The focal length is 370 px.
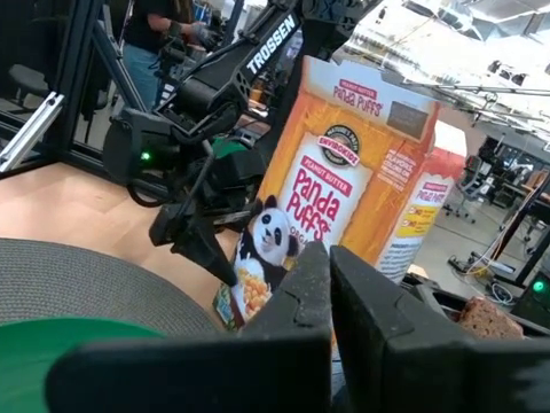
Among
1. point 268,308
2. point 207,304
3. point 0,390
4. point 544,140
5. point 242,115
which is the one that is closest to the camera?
point 268,308

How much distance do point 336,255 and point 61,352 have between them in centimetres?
27.6

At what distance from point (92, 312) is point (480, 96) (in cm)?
505.6

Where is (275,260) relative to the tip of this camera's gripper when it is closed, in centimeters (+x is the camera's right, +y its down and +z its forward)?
(-1.5, 3.1, 23.0)

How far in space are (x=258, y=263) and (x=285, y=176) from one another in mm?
90

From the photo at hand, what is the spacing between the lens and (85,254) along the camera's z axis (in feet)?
1.41

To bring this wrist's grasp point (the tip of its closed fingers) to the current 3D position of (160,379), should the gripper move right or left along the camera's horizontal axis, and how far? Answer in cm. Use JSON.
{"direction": "left", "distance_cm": 2.7}

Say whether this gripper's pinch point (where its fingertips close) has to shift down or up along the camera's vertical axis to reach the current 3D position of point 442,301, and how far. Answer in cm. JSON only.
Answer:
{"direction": "down", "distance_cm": 6.4}

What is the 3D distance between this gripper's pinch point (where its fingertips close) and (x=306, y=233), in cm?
20.2

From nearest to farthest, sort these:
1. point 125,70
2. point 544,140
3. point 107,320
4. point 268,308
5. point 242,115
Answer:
point 268,308 < point 107,320 < point 242,115 < point 125,70 < point 544,140

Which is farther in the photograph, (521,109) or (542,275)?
(521,109)

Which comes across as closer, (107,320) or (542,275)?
(107,320)

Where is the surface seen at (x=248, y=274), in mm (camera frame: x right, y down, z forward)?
(-26, 68, 373)

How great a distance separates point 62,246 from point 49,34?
1.82 m

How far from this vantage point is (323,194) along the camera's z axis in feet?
0.98

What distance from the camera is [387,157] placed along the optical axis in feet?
0.82

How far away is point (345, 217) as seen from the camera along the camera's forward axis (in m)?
0.28

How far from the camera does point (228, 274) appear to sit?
0.39m

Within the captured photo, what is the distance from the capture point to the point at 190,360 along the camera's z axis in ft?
0.12

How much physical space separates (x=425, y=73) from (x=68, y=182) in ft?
15.55

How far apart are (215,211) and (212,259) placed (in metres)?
0.06

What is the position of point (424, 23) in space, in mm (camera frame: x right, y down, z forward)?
(1805, -2204, 4353)

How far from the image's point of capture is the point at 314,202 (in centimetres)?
30.7

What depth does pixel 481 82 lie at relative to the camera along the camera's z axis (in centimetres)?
435.2

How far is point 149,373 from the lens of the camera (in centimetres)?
3.6

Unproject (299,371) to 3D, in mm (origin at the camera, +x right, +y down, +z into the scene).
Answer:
(2, 16, 35)
